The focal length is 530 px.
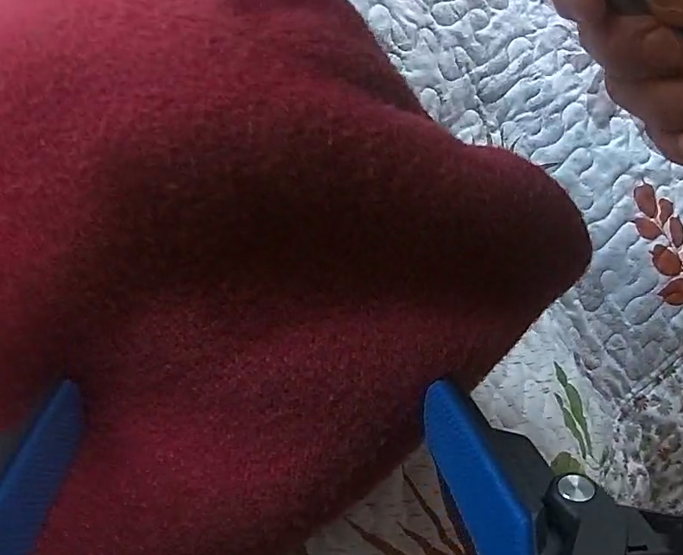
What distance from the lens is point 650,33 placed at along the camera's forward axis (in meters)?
0.14

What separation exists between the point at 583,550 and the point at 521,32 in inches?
15.43

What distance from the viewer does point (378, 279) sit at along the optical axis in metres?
0.14

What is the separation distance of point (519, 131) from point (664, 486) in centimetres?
31.9

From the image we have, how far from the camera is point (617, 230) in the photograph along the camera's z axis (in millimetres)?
357

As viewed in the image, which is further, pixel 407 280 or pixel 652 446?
pixel 652 446

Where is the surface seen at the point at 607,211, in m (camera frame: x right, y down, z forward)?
(0.200, -0.045, 0.358)

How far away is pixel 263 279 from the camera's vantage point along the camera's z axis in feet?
0.45

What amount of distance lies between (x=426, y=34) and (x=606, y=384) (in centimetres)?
28.8

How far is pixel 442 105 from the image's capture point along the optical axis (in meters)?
0.35

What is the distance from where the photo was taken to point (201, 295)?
5.17 inches

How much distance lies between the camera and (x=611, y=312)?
0.36 m

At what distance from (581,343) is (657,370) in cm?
7.8

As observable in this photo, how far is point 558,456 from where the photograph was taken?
0.24 m

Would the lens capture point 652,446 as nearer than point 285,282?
No

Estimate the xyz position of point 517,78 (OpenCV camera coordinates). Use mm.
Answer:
(138, -146, 367)

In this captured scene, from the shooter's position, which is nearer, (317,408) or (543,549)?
(543,549)

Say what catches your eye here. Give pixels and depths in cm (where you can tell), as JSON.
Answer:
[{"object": "folded red knit garment", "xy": [100, 204]}, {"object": "bed", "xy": [557, 70], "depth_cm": 36.7}]
